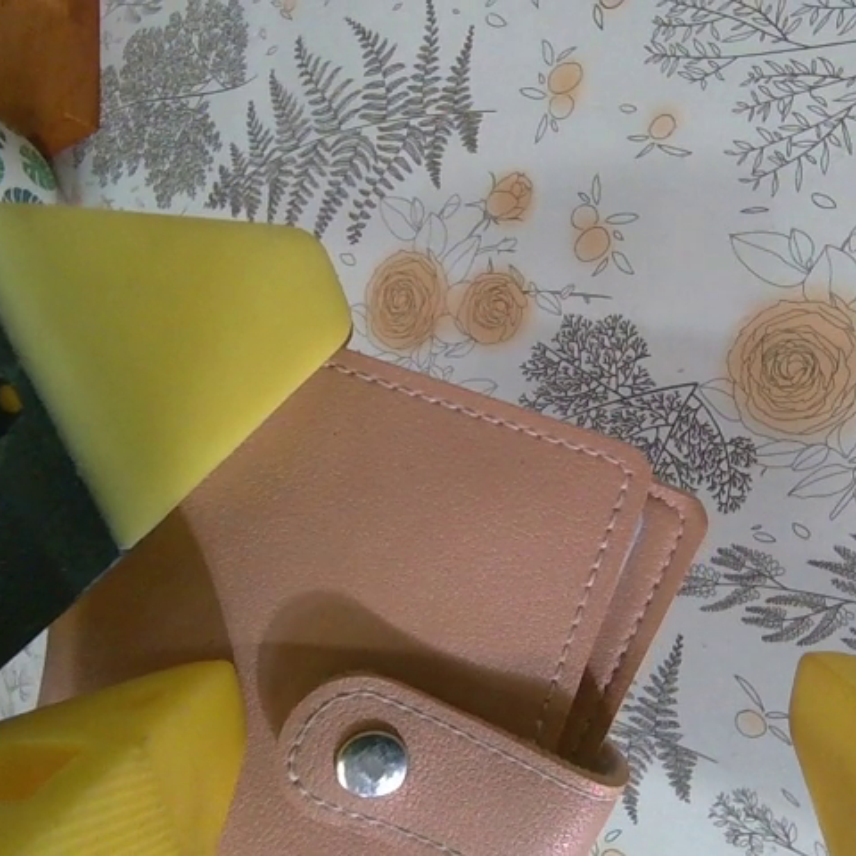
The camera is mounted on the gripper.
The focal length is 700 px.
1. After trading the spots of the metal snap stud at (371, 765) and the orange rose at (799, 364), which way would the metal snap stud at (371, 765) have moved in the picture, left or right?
Right
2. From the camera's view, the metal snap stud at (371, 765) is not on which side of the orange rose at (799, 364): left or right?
Right
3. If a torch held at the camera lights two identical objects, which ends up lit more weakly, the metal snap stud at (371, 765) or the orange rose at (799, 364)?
The orange rose
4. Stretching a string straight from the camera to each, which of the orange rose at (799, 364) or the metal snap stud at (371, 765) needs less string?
The metal snap stud
